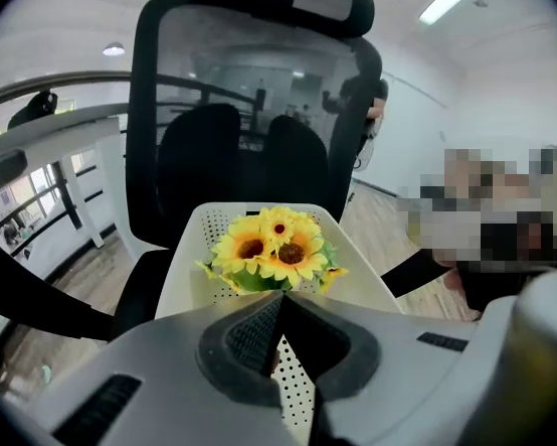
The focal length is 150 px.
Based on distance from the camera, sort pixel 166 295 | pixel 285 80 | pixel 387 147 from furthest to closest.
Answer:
pixel 387 147, pixel 285 80, pixel 166 295

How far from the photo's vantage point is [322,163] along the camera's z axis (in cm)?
29.2

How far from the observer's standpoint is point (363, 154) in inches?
54.89

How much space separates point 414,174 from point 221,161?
3.658 metres

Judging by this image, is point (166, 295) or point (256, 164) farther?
point (256, 164)

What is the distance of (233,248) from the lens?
0.193 m

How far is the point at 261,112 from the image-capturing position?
0.734 ft

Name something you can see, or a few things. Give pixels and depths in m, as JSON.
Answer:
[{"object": "black office chair", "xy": [249, 112], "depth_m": 0.218}, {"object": "white perforated basket", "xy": [186, 263], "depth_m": 0.185}, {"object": "flowers", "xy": [271, 249], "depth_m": 0.168}]

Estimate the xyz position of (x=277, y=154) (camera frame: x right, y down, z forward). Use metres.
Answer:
(-0.001, -0.126, 0.264)

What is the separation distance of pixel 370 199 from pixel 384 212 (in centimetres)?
36.6

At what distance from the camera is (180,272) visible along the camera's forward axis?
0.541ft

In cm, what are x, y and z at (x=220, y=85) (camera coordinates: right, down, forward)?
(-9.5, -22.2, 18.5)

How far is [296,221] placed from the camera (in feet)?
0.598

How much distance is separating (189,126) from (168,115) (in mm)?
40

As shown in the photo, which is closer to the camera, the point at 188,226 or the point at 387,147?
the point at 188,226

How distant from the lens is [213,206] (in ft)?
0.863

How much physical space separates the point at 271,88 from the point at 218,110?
101 millimetres

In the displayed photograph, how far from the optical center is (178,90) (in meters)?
0.165
